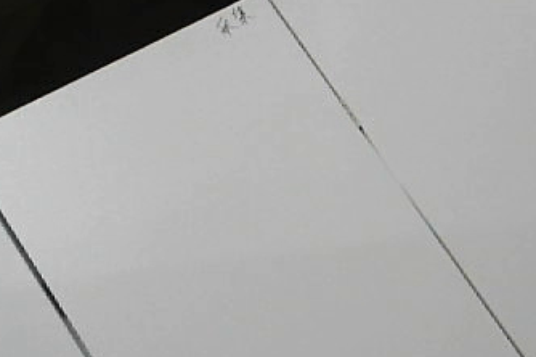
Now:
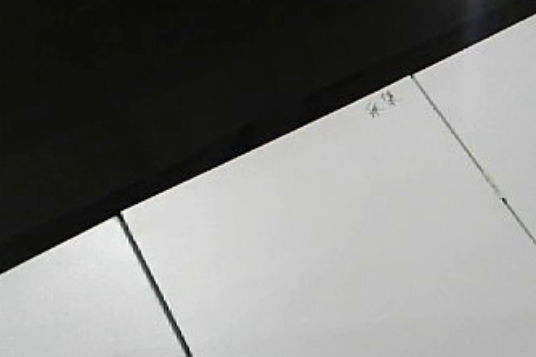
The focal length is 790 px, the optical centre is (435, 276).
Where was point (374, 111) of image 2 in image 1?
[225, 29]
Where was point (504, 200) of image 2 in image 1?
[361, 128]
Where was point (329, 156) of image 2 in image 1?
[181, 80]
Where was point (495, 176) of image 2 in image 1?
[352, 102]
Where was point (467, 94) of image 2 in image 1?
[322, 14]
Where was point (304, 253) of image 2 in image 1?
[161, 183]
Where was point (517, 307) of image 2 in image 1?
[376, 235]
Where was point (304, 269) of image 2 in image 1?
[162, 200]
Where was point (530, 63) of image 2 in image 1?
out of view
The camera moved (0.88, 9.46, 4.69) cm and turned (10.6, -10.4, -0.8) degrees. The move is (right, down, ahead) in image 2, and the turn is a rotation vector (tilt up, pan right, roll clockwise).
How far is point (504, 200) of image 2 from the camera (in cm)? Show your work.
Same point in image 1: (361, 128)
Lens distortion: small
Corrected for the turn = (361, 128) rotated by (-10.6, 10.4, 0.8) degrees = (506, 276)
Shift in y = 276 - 200 = 76 px
Pixels from centre = 276 - 276 = 0 px
Depth = (focal length · move down - pixels from centre · move ahead) / shift = (790 · 9.46 - 0 · 4.69) / 76 = (7473.4 - 0) / 76 = 7473.4 / 76 = 98.3 cm
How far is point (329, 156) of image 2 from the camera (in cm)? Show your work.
Same point in image 1: (181, 80)
Lens distortion: small
Corrected for the turn = (181, 80) rotated by (-10.6, 10.4, 0.8) degrees = (339, 233)
Shift in y = 233 - 156 = 77 px
Pixels from centre = 233 - 276 = -43 px
Depth = (focal length · move down - pixels from centre · move ahead) / shift = (790 · 9.46 - (-43) · 4.69) / 77 = (7473.4 - (-201.67)) / 77 = 7675.07 / 77 = 99.7 cm
